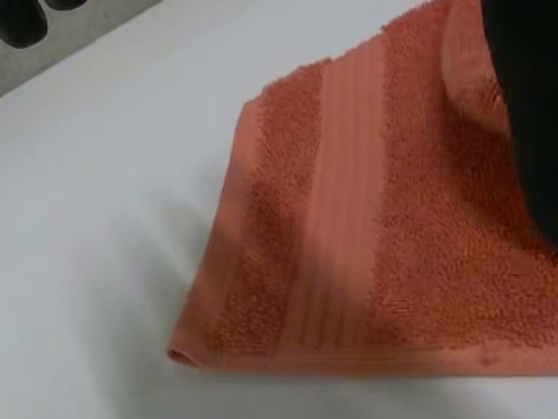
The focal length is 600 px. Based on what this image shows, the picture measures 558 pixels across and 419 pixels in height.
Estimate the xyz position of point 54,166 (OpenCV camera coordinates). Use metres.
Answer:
(-0.164, -0.031, 0.425)

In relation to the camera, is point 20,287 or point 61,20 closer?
point 20,287

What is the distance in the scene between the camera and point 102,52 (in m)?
0.585

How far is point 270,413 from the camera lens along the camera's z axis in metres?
0.212

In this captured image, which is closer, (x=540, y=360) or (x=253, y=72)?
(x=540, y=360)

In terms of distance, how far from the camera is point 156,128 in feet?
1.345

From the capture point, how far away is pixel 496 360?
0.194 meters

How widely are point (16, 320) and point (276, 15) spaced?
0.311m

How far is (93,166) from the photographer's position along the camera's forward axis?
0.402m

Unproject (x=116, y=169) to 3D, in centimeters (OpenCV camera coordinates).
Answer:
(-10.7, -2.6, 38.6)

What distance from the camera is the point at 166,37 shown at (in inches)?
21.49

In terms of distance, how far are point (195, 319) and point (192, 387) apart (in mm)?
30

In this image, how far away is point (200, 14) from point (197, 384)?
41.5 centimetres

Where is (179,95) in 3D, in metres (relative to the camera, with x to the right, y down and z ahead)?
(-0.074, -0.085, 0.437)

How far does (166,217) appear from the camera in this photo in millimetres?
324

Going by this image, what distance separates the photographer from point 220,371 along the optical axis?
233mm

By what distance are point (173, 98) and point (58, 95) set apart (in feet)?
0.537

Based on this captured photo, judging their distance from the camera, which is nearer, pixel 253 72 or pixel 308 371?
pixel 308 371

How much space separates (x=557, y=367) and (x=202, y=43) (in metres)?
0.394

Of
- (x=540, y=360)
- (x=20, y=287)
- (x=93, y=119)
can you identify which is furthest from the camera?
(x=93, y=119)

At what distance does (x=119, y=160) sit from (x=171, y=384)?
19.6cm

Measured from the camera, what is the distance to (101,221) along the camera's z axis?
34.6 centimetres

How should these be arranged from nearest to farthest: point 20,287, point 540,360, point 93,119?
1. point 540,360
2. point 20,287
3. point 93,119
